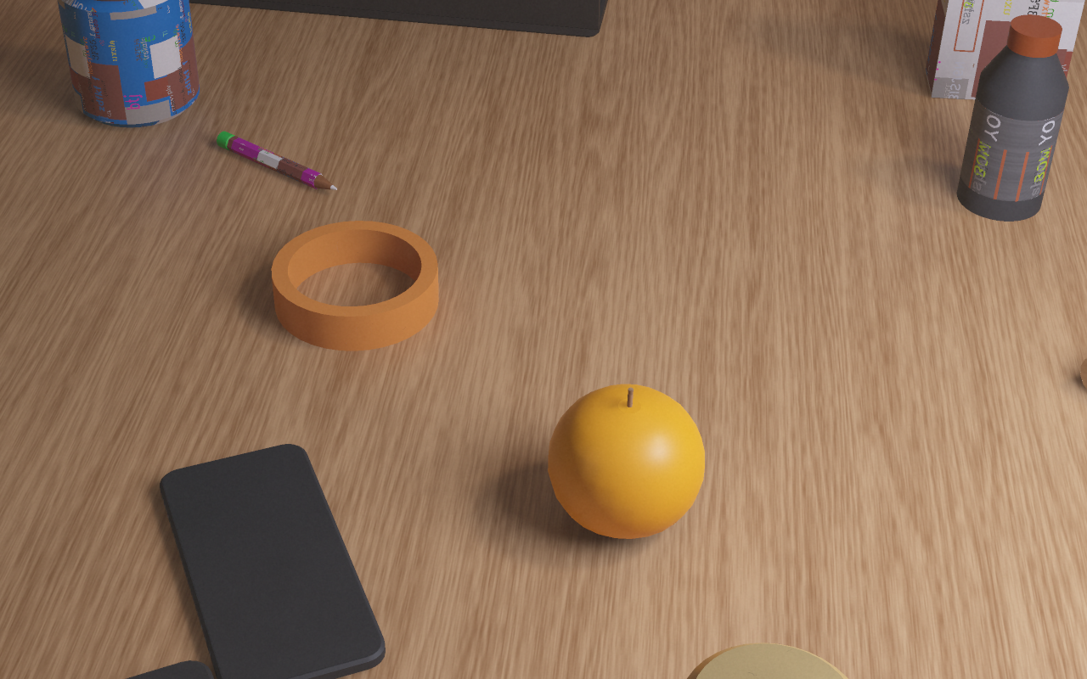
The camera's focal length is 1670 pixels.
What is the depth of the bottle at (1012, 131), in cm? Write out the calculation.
True span: about 12.8 cm
Edge pixels: (993, 219), (1039, 15)
Span in pixels = sqrt((1039 - 993)^2 + (219 - 15)^2) = 209 px
Depth = focal length * true span / span in pixels = 1670 * 12.8 / 209 = 102.3 cm
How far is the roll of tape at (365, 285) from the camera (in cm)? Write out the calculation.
True span: about 9.2 cm
Edge pixels: (273, 288), (437, 283)
Span in pixels = sqrt((437 - 273)^2 + (288 - 283)^2) = 164 px
Depth = focal length * true span / span in pixels = 1670 * 9.2 / 164 = 93.7 cm
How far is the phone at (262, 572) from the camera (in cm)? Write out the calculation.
True span: about 7.5 cm
Edge pixels: (191, 594), (345, 547)
Span in pixels = sqrt((345 - 191)^2 + (594 - 547)^2) = 161 px
Depth = focal length * true span / span in pixels = 1670 * 7.5 / 161 = 77.8 cm
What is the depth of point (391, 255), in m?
0.985
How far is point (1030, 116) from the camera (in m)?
0.994
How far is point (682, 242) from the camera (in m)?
1.016
